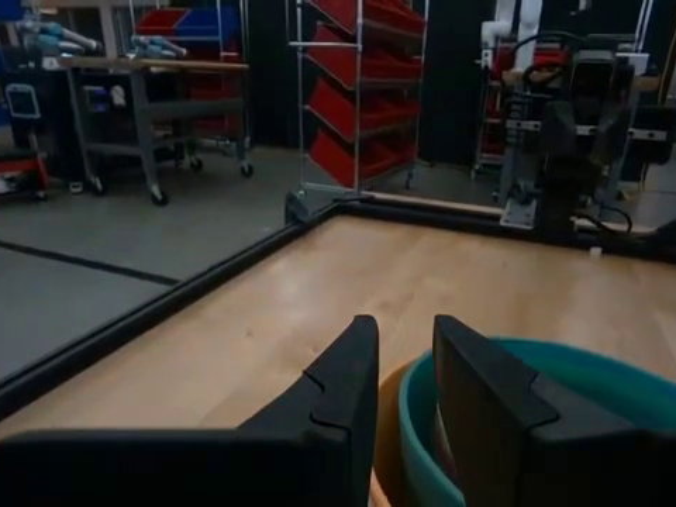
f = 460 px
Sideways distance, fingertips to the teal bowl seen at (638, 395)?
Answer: It comes to 12.7 centimeters right.
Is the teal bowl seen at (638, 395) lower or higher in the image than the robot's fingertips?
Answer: The teal bowl seen at (638, 395) is lower in the image.
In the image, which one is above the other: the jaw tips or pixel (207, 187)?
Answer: Pixel (207, 187) appears above the jaw tips in the image.
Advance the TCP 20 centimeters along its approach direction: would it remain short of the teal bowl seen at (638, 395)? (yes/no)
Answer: No.
